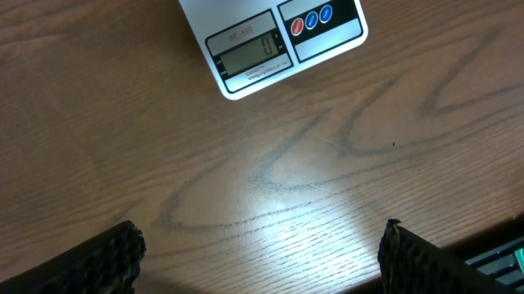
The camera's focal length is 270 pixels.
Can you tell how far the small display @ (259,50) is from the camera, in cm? 24.6 cm
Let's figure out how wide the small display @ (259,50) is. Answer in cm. 2.1 cm
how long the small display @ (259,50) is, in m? 0.052 m
